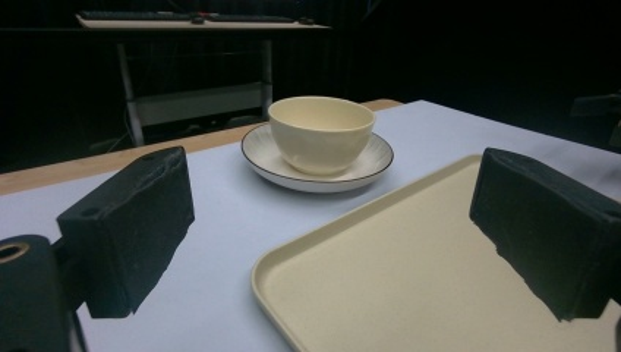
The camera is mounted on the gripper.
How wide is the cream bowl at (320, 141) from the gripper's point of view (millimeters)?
104 millimeters

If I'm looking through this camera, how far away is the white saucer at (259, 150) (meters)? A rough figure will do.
0.40 meters

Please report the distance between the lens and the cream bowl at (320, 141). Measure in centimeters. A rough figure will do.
32 centimeters

